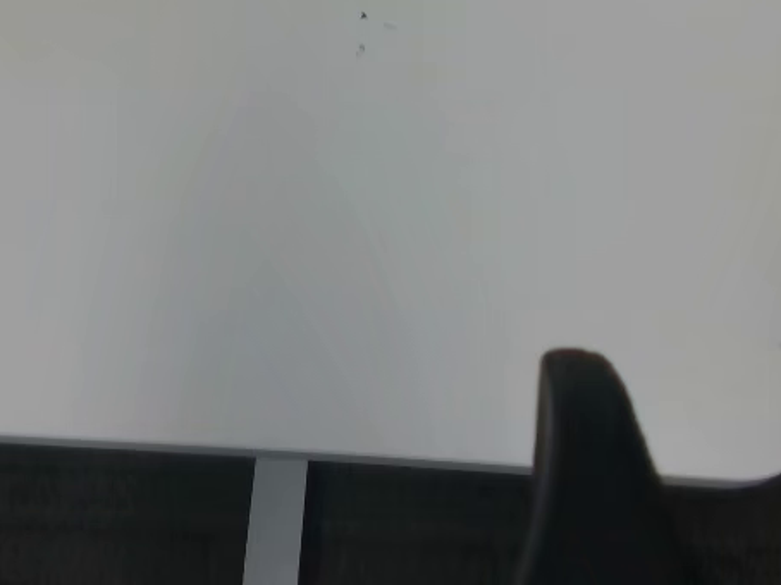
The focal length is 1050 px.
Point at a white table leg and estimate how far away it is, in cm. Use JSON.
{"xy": [274, 542], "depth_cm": 115.3}
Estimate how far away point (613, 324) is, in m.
0.485
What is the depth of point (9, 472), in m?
1.215
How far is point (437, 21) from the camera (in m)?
0.561
